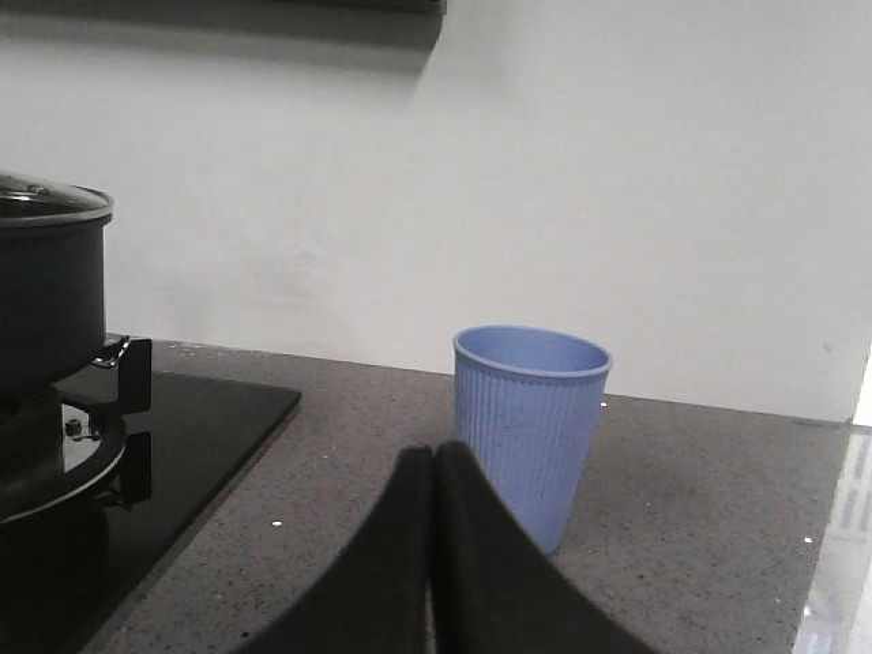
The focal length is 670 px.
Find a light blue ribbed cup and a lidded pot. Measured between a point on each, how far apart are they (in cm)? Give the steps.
Light blue ribbed cup: pixel (530, 428), depth ≈ 31.3 cm
Lidded pot: pixel (48, 279), depth ≈ 32.6 cm
Offset across the image ≈ 24.3 cm
Depth offset = 32.6 - 31.3 = 1.3 cm
Total distance = √(offset across the image² + depth offset²) = √(24.3² + 1.3²) = 24.3 cm
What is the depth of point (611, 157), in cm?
56.1
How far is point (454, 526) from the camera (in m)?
0.085
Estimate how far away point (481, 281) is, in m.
0.594
